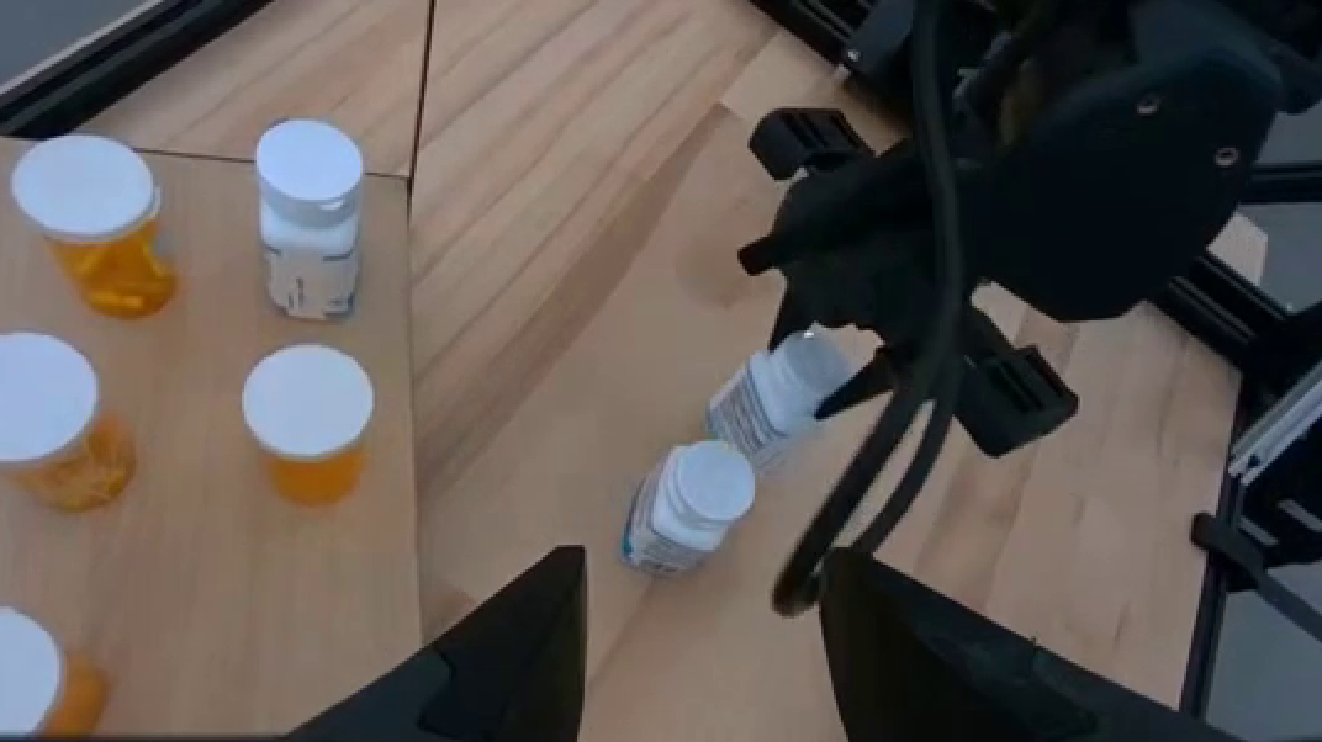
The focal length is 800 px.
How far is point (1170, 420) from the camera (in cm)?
60.8
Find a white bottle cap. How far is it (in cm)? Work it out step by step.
Pixel: (309, 385)
Endpoints: (242, 403), (373, 403)
Apparent span = 373 - 242 = 131 px
Physical span ≈ 4.5 cm
Depth = focal length * physical span / apparent span = 800 * 4.5 / 131 = 27.5 cm
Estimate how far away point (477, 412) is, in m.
0.429
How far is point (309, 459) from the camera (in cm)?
28.6
